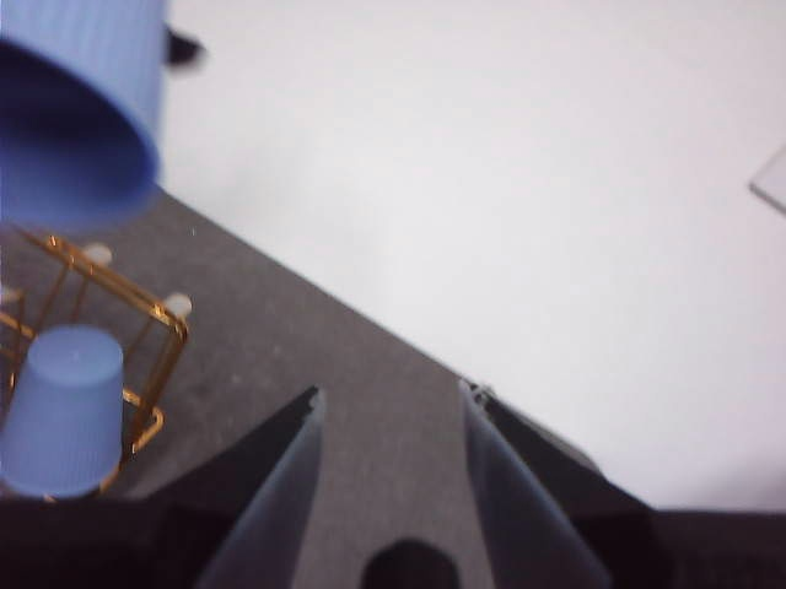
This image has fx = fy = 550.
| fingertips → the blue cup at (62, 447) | 338 mm |
